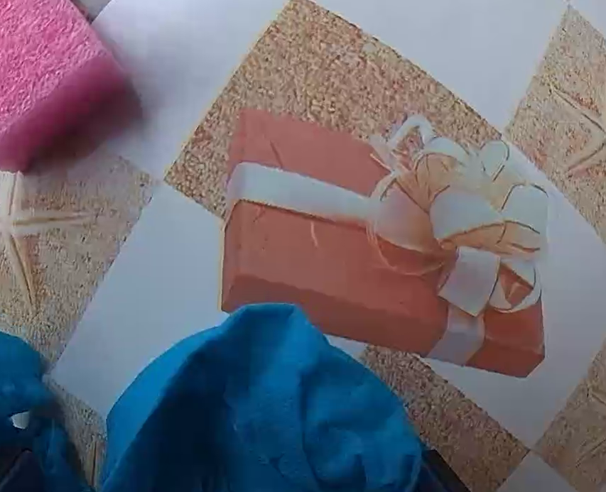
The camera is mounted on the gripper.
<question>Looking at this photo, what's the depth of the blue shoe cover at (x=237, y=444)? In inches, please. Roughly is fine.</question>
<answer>3in</answer>
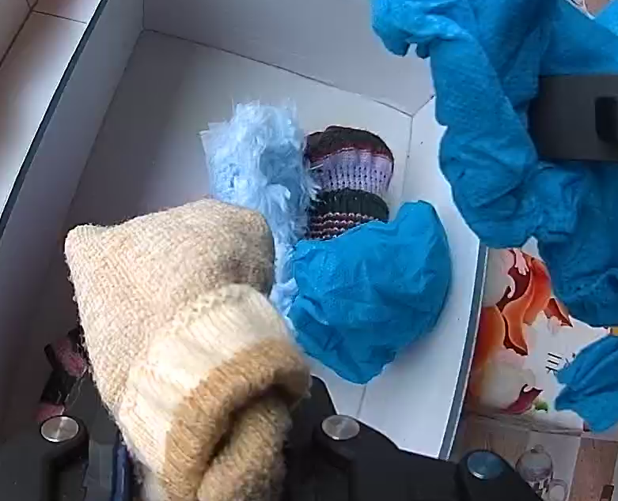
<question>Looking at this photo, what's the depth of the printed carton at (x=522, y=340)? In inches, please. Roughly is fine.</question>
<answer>10in</answer>
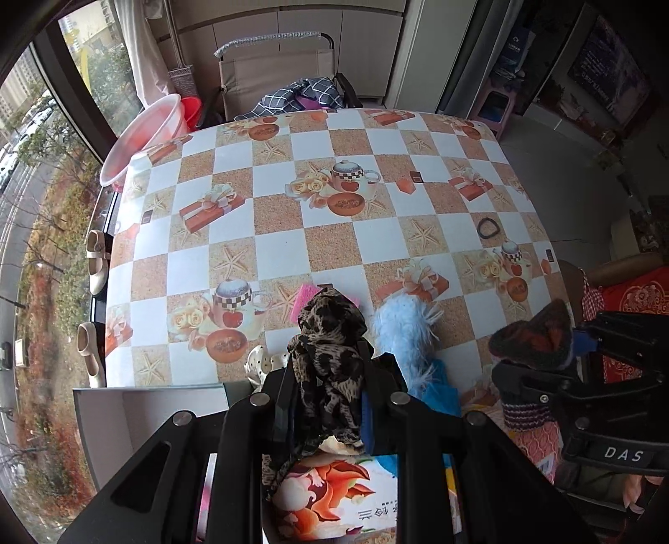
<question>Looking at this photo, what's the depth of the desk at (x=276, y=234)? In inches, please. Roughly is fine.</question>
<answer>13in</answer>
